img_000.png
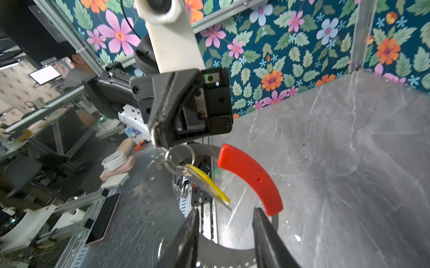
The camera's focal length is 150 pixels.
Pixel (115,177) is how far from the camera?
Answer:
0.686m
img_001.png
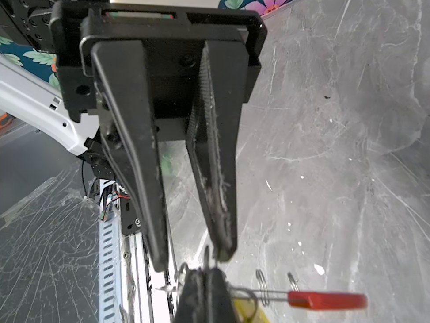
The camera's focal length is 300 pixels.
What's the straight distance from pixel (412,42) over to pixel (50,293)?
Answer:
0.723m
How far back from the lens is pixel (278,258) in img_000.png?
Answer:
0.059m
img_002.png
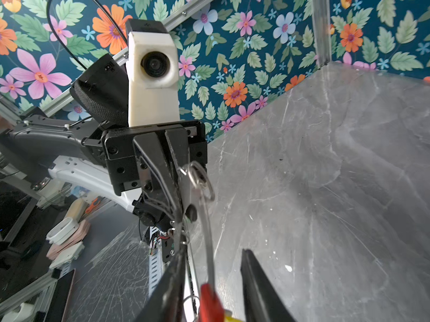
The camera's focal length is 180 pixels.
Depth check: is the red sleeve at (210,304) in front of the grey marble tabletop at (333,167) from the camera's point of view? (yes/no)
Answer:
Yes
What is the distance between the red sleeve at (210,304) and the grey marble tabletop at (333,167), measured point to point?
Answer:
0.454m
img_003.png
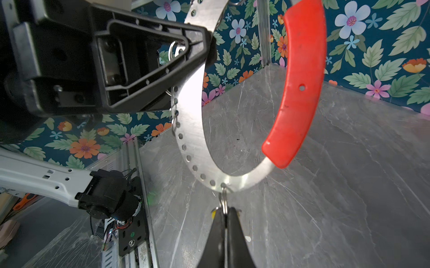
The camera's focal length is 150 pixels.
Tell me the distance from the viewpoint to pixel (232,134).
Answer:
0.516m
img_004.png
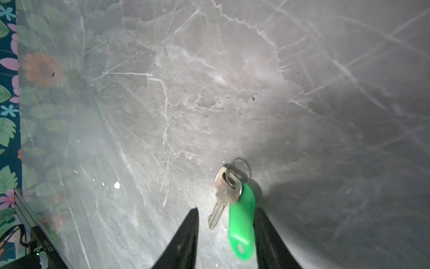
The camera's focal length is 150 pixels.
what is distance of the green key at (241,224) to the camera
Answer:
0.104m
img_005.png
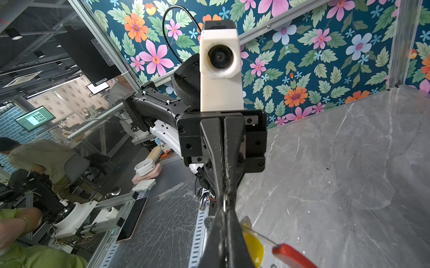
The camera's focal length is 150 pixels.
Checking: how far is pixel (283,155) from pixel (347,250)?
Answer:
0.300m
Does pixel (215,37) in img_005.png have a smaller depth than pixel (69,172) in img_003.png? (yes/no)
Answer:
Yes
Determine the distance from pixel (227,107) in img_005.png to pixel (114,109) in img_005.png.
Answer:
0.802m
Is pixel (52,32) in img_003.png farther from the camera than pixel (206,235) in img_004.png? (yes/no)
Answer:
No
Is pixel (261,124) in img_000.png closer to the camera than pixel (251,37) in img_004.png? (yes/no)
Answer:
No
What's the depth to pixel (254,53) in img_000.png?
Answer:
0.643m
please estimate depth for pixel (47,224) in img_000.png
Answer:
0.655m
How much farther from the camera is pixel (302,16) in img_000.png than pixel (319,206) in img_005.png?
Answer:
0.185m
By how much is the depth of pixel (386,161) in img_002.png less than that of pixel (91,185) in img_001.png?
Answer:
0.199m
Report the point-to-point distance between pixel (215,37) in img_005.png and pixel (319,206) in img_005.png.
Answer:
0.461m
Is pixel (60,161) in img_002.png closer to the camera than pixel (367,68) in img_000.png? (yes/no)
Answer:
Yes
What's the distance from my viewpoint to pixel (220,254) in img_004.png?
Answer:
0.125m
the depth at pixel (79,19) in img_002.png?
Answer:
0.482m
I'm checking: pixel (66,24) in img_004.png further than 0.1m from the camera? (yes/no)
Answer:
Yes
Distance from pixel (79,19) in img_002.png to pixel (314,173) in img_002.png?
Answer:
0.731m
